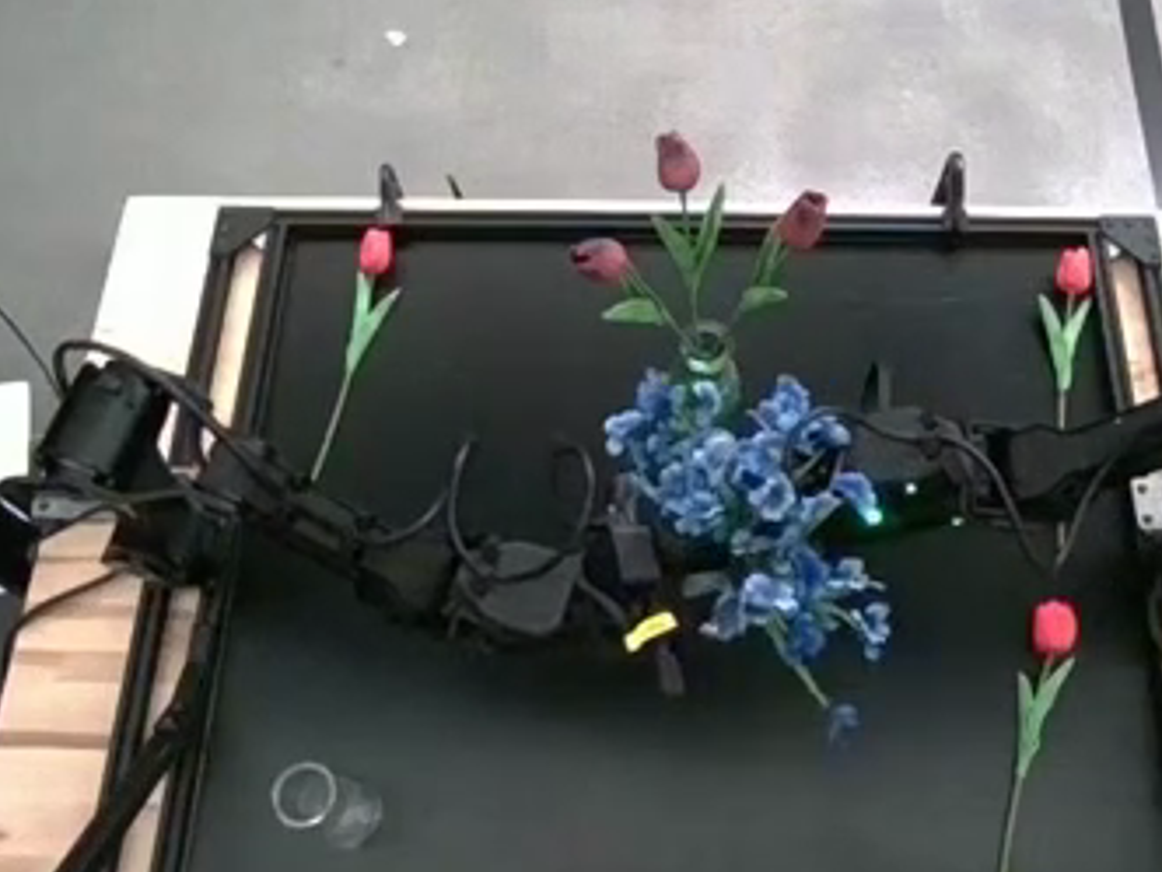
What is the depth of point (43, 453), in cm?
67.3
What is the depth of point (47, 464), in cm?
67.6
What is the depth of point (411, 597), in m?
0.80
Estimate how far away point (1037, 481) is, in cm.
81.1
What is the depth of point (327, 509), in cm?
74.4
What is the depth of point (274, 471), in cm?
71.2
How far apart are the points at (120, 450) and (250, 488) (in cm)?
7.9
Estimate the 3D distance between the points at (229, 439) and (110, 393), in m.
0.07
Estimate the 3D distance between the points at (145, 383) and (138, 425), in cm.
3.0
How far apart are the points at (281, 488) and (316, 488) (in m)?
0.03
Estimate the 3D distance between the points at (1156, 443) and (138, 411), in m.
0.66
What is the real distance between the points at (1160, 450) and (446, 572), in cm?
50.5
